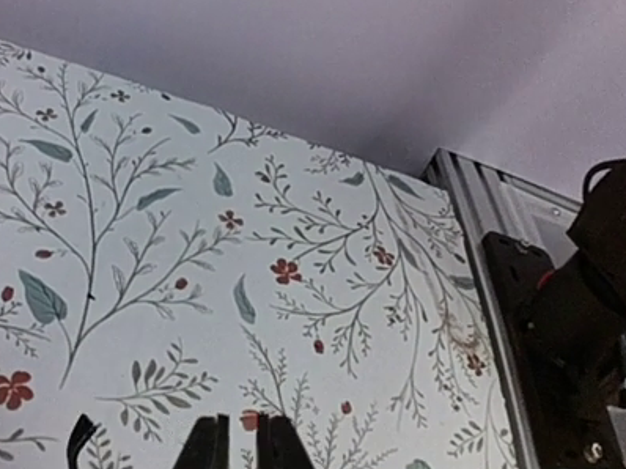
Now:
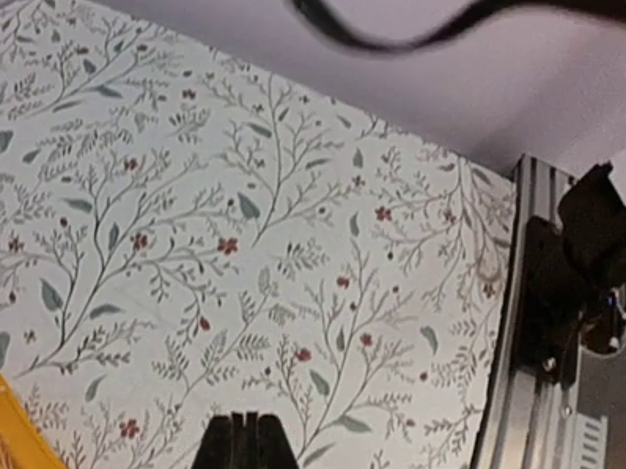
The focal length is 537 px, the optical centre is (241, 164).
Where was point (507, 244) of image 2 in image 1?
[470, 283]
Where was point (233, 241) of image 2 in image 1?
[22, 378]
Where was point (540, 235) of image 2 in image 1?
[506, 259]
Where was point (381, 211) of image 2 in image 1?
[281, 267]
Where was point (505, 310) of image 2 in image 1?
[506, 388]
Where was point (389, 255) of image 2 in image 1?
[317, 346]
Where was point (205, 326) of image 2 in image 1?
out of view
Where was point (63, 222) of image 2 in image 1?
out of view
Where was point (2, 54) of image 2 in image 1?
out of view
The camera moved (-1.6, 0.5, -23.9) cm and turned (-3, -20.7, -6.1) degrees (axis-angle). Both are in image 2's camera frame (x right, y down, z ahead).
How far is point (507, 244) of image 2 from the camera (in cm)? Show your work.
Same point in image 1: (470, 283)
Lens distortion: too large to triangulate
Depth ≈ 51.2 cm
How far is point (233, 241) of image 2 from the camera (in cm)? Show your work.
Same point in image 1: (22, 378)
Lens distortion: too large to triangulate
Depth ≈ 46.4 cm
